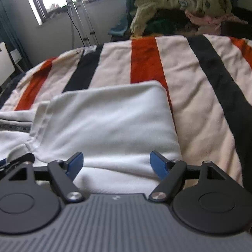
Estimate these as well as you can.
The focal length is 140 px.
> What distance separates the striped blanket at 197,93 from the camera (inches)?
about 11.6 inches
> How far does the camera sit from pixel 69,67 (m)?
about 0.489 metres
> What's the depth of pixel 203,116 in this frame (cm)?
about 25.1 centimetres
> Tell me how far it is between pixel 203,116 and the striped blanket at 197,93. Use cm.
about 7.2 centimetres
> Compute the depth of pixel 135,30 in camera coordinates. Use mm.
about 1031 millimetres
